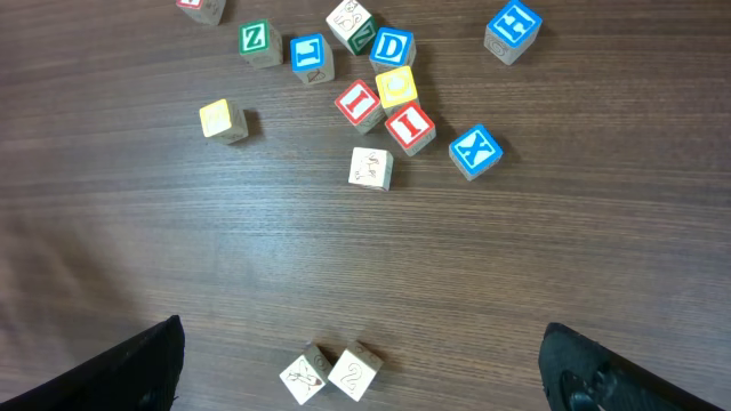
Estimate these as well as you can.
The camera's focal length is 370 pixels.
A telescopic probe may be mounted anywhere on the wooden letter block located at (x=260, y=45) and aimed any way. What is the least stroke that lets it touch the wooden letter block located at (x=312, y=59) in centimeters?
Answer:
2.2
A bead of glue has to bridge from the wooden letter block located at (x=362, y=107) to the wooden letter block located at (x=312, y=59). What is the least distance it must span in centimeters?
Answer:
3.2
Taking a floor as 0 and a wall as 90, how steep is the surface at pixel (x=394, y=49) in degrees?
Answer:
1
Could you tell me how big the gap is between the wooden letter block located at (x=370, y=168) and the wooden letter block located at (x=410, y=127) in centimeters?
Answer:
1.1
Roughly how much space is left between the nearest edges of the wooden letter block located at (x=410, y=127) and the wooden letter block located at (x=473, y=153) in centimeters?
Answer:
1.8
